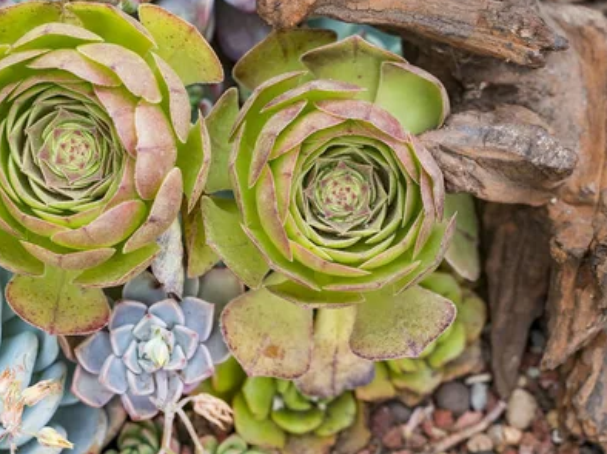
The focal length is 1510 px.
**Need to know how long the green succulent rosette at column 328, row 205 is before moving on. Report lengths in centimetres.**
13.9 cm.

**What's the biggest dimension of the purple succulent rosette at column 154, row 345? Report lengths in centimetres.**
8.0 cm.

**Could a parallel gripper set to 17 cm close around the green succulent rosette at column 328, row 205?**
Yes.

**How far back from the lens is the green succulent rosette at column 328, row 205? Report lengths in centimetres.**
57.8 cm.

